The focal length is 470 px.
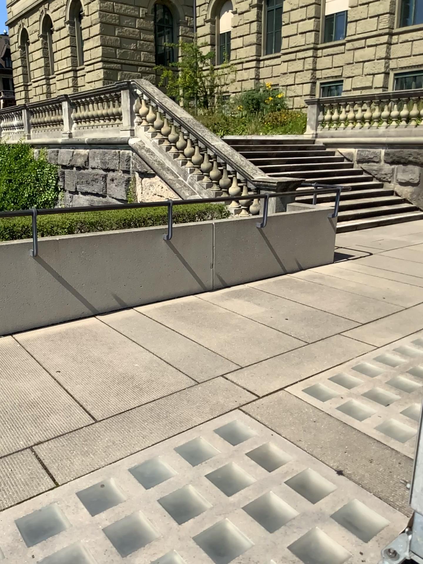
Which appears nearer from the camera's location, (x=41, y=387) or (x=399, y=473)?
(x=399, y=473)

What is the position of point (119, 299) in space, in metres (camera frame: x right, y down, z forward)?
(-0.90, 0.23, 4.57)

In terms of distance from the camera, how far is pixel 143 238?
184 inches

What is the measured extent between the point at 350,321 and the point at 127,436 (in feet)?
8.02

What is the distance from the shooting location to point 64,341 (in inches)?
150

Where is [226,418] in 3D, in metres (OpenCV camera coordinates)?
(0.10, 0.84, 2.74)

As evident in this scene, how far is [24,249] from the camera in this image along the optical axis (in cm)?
390

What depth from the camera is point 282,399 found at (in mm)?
2980

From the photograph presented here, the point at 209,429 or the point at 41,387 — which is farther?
the point at 41,387

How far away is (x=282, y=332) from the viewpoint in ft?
13.3

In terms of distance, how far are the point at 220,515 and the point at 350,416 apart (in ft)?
3.68

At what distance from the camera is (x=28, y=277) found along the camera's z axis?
397 centimetres

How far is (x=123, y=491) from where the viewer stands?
84.6 inches

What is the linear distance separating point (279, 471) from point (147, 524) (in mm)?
693

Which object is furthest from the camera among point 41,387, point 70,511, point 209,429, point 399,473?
point 41,387

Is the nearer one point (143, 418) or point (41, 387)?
point (143, 418)

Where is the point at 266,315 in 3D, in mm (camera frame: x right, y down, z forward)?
(537, 376, 4461)

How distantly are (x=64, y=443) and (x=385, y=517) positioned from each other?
1619 millimetres

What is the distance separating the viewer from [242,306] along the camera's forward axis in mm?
4711

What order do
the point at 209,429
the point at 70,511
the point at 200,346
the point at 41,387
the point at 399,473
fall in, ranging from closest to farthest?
1. the point at 70,511
2. the point at 399,473
3. the point at 209,429
4. the point at 41,387
5. the point at 200,346

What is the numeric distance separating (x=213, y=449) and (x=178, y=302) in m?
2.51

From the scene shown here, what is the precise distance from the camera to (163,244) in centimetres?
482

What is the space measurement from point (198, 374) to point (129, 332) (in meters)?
0.96
